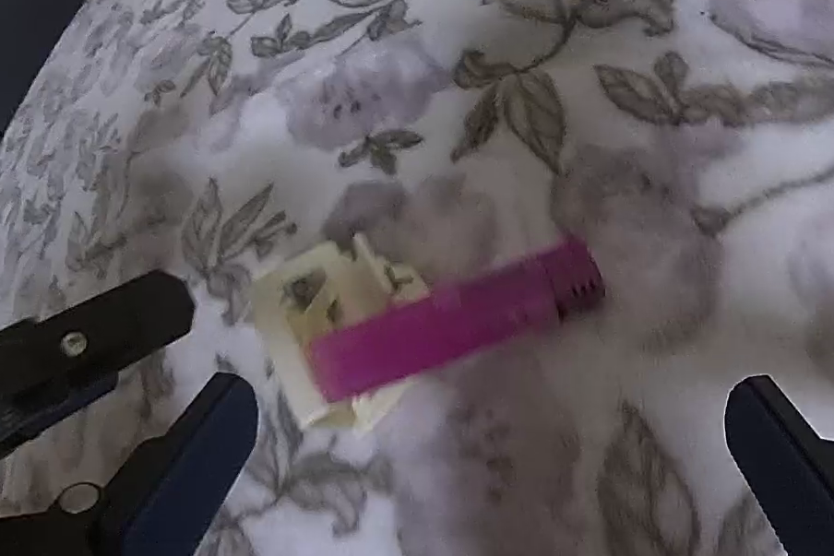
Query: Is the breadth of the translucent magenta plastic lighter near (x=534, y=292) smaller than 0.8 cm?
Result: no
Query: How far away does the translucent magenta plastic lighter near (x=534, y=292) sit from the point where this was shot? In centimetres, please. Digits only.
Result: 14.7
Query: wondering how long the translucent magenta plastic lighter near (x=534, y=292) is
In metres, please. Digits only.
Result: 0.081
